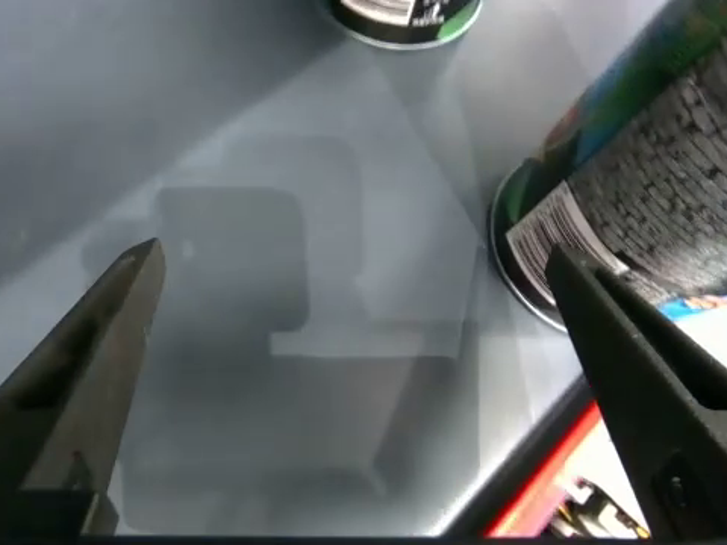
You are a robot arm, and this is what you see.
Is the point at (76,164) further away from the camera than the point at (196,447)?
Yes
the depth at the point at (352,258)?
15.6 cm
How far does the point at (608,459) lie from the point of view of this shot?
15.0 cm
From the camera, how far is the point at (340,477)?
13.4 cm
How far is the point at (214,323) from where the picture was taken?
14.5 cm
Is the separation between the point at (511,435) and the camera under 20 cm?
Yes
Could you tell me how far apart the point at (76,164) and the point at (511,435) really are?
15.9 cm
